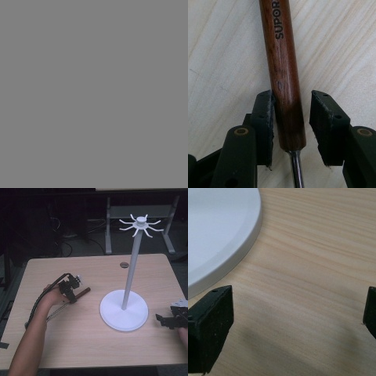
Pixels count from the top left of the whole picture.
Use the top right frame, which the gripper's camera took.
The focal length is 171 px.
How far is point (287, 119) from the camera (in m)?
0.089
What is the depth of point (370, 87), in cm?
11.4
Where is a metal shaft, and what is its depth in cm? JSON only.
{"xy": [295, 168], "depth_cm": 9.2}
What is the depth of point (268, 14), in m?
0.097
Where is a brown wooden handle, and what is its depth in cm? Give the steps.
Position in the image: (283, 70)
Endpoints: (269, 76), (297, 72)
Size in the image = √((297 - 269)² + (76 - 72)²) = 28 px
Actual size ≈ 1.5 cm
Depth = focal length × actual size / size in the image = 171 × 1.5 / 28 = 9.2 cm
